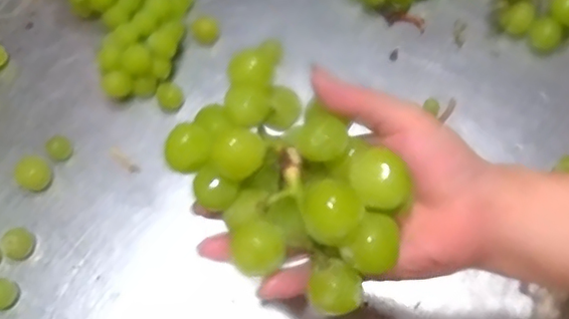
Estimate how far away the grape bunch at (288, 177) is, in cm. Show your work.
Opposite edges: (203, 108), (382, 275)
Real size ≈ 11.4 cm
Size in pixels = √((382 − 203)² + (275 − 108)²) = 245 px
Focal length ≈ 590 px
Distance = focal length × real size / size in pixels = 590 × 11.4 / 245 = 27.5 cm
